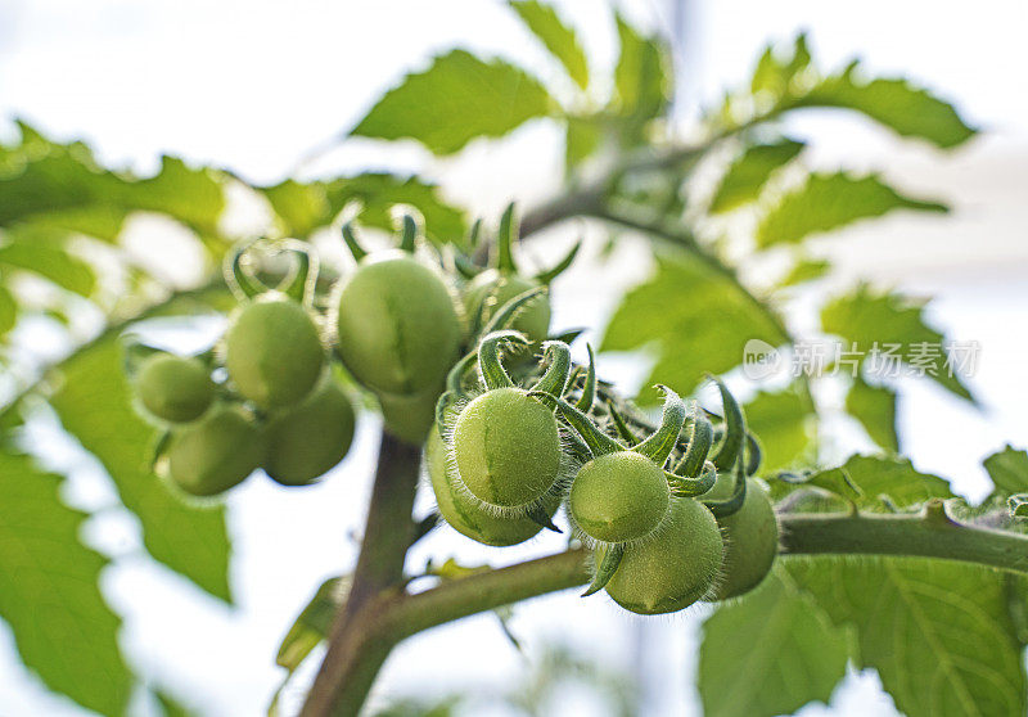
A straight line from the green sepal seen at <730, 429> to the unripe tomato fruit seen at <397, 325> would be 6.4 centimetres long.
Of the green sepal seen at <730, 429> and the spot at <221, 422>, the one with the larger depth is the spot at <221, 422>.
Taking depth into account, the spot at <636, 461> and the spot at <221, 422> are 10.7 centimetres apart.
Seen from the camera, the unripe tomato fruit seen at <397, 325> lies at a depth of 25.5 centimetres.
Measured in 3D, the distance from the spot at <513, 420> to the spot at <900, 598> is 12.9 centimetres.
In camera coordinates, the spot at <636, 461> has a depth of 21.2 centimetres.
Relative to the camera, the spot at <513, 420> sits at a depth of 21.5 centimetres.
Seen from the camera, the spot at <900, 598> lies at a depth of 30.3 centimetres.
